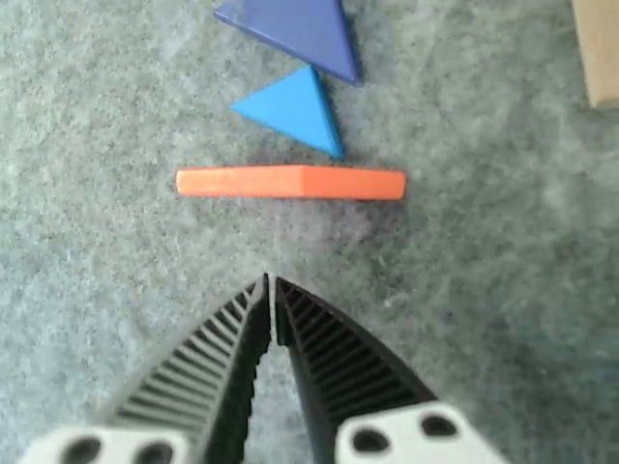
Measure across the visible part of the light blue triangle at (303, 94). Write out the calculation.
Actual size ≈ 2.6 cm
Endpoints: (286, 133), (315, 70)
Size in the image = √((315 - 286)² + (133 - 70)²) = 69 px
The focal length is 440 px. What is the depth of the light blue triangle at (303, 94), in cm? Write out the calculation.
Distance from the camera = focal length · actual size / size in the image = 440 · 2.6 / 69 = 16.6 cm
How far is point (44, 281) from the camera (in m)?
0.221
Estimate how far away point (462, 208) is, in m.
0.151
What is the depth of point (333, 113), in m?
0.169
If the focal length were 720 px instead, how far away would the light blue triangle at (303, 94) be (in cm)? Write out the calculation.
Distance from the camera = focal length · actual size / size in the image = 720 · 2.6 / 69 = 27.1 cm
